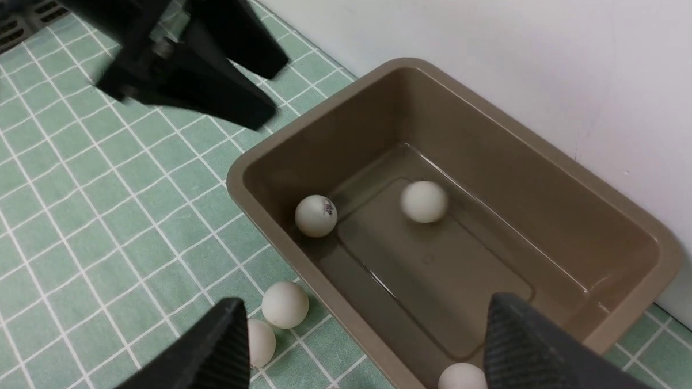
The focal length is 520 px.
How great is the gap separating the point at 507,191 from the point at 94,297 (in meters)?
0.394

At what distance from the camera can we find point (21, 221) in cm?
54.5

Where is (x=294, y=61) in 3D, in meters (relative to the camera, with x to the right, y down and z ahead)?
(-0.065, -0.169, 0.665)

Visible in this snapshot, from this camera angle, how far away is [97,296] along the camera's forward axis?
1.605ft

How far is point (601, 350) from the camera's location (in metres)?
0.331

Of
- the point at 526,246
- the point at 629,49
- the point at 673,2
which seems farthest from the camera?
the point at 526,246

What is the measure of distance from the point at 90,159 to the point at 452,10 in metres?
0.420

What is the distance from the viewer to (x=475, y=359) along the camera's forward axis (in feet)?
1.393

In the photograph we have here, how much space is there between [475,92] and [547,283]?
0.182 m

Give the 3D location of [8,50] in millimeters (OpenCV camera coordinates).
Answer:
(-454, -193, 708)

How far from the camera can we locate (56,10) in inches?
28.59

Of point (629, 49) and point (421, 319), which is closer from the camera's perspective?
point (629, 49)

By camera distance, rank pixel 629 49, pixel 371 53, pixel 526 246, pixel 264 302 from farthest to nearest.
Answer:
pixel 371 53 → pixel 526 246 → pixel 264 302 → pixel 629 49

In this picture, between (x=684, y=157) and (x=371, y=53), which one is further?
(x=371, y=53)

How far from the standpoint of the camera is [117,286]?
49.4 cm

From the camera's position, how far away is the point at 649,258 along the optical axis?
378 millimetres

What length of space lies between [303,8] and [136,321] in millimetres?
413

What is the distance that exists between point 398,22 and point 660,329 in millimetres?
360

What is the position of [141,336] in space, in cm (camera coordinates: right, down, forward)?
(-18.0, 12.6, 46.3)

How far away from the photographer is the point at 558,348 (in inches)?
3.49

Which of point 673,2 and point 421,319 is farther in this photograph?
point 421,319

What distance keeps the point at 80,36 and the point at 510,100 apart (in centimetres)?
58.5

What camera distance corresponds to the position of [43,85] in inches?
26.20
